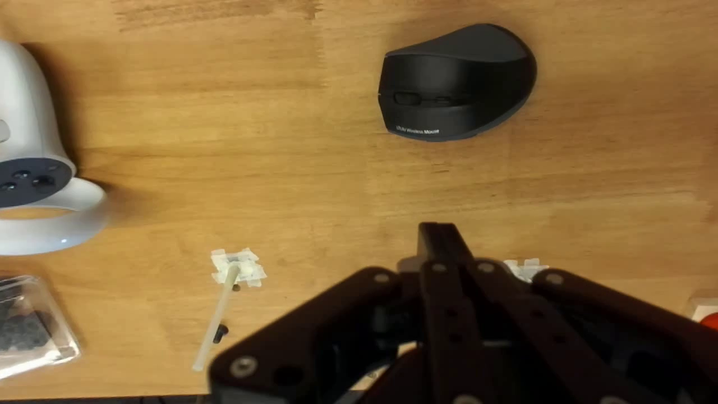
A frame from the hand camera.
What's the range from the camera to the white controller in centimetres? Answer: 30.1 centimetres
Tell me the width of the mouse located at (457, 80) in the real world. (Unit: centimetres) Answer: 6.6 centimetres
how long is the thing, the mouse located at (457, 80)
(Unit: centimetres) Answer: 10.1 centimetres
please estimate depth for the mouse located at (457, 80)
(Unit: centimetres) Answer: 25.4 centimetres
